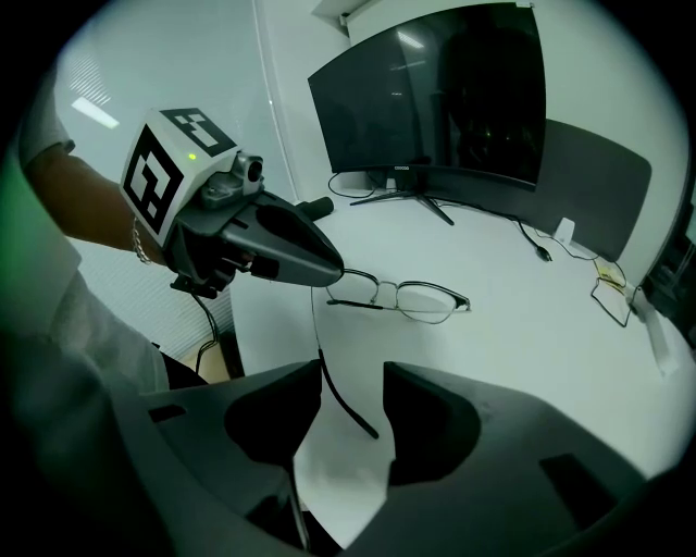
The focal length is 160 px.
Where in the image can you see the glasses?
[419,300]

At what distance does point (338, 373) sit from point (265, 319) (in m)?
0.142

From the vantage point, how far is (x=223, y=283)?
14.0 cm

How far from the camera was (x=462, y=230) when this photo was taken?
306 mm

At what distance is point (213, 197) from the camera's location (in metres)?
0.087

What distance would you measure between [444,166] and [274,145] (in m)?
0.743

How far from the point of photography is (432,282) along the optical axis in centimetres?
21.3

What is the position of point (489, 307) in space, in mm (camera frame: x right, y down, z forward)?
(167, 33, 163)

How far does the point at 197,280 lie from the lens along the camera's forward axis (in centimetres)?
9.6

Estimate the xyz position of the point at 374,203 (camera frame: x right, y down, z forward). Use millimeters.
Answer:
(77, -249, 509)

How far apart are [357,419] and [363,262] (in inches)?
8.68

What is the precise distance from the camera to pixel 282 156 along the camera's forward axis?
2.119 ft

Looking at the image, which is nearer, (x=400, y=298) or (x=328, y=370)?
(x=328, y=370)

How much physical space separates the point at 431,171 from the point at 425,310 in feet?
1.158

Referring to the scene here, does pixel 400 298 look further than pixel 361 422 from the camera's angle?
Yes

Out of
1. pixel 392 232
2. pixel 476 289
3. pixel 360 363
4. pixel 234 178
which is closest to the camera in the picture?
pixel 234 178

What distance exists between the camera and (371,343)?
0.543ft

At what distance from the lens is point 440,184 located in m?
0.419
